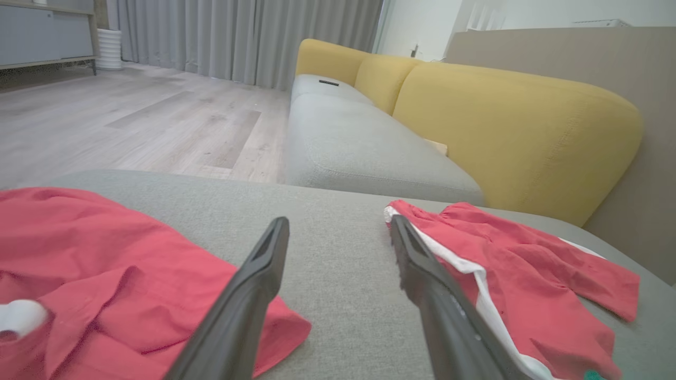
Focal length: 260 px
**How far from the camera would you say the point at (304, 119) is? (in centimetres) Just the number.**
100.2

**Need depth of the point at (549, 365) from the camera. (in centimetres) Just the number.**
21.3

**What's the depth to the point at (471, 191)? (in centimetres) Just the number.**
75.7

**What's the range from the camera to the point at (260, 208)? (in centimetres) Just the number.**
34.7

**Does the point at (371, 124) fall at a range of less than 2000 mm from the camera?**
Yes.

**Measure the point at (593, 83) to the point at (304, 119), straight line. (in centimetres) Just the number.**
101.4

